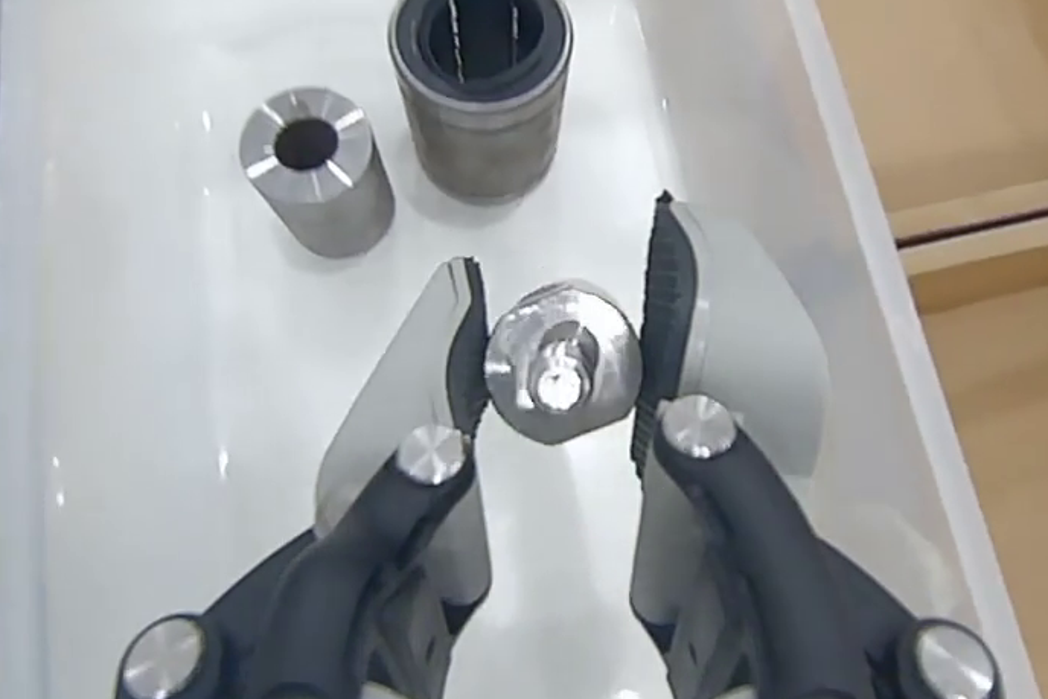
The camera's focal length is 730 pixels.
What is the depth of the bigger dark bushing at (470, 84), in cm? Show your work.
Actual size ≈ 4.8 cm
Edges: (403, 102), (570, 58)
Size in the image = √((570 − 403)² + (102 − 58)²) = 173 px
Depth = focal length × actual size / size in the image = 730 × 4.8 / 173 = 20.3 cm
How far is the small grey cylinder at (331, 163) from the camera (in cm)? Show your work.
Actual size ≈ 3.7 cm
Edges: (273, 210), (373, 130)
Size in the image = √((373 − 273)² + (210 − 130)²) = 128 px
Depth = focal length × actual size / size in the image = 730 × 3.7 / 128 = 21.1 cm
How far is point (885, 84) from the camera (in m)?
0.291
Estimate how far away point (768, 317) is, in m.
0.102
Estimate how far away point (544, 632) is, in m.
0.228
